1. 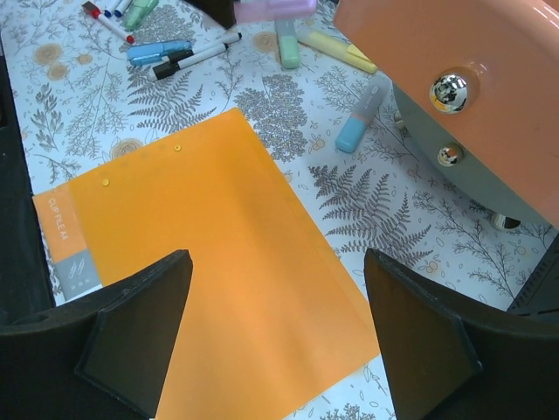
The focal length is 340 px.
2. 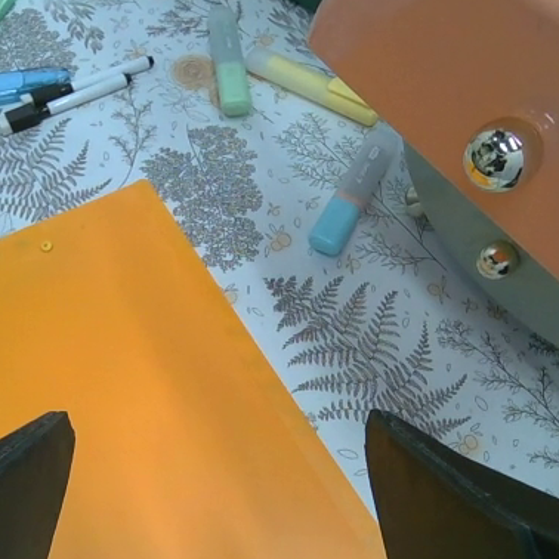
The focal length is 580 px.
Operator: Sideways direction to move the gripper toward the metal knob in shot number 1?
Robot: Right
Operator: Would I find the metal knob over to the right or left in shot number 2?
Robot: Right
